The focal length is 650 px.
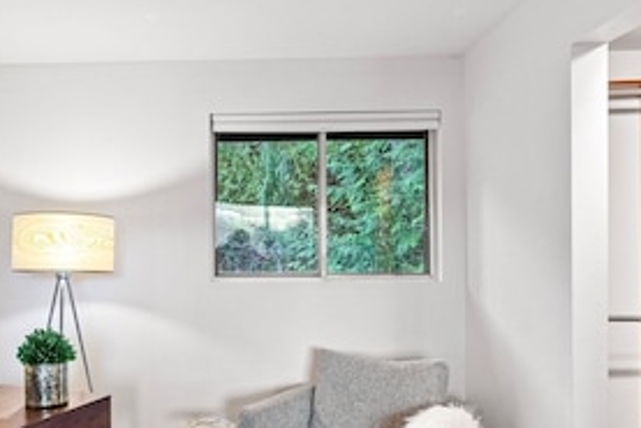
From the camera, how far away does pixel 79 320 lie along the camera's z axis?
11.0ft

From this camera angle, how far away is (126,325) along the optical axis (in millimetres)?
3412

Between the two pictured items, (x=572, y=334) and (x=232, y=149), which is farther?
(x=232, y=149)

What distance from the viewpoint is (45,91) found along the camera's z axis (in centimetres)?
345

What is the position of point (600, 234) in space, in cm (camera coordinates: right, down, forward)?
(99, 9, 263)

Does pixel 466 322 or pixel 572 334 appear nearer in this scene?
pixel 572 334

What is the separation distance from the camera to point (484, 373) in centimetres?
337

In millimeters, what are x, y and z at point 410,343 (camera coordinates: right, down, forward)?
(458, 711, 3637)

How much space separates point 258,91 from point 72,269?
1455 millimetres

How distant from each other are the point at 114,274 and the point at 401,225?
1640mm

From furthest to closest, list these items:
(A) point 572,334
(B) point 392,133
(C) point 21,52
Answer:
(B) point 392,133 → (C) point 21,52 → (A) point 572,334

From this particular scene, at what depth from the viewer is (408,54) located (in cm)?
368

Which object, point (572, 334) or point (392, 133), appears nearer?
point (572, 334)

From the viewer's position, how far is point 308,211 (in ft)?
12.3

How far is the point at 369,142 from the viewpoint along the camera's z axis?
384 cm

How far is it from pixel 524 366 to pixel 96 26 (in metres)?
2.43

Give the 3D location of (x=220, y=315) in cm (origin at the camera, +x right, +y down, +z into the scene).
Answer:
(-56, 56, 350)

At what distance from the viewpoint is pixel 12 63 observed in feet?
11.1

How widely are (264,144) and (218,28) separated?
2.75 feet

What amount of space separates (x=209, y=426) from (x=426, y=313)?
1.38m

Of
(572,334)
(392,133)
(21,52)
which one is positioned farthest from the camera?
(392,133)

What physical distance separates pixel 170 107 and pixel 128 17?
76 cm

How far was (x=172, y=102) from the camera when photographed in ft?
11.6
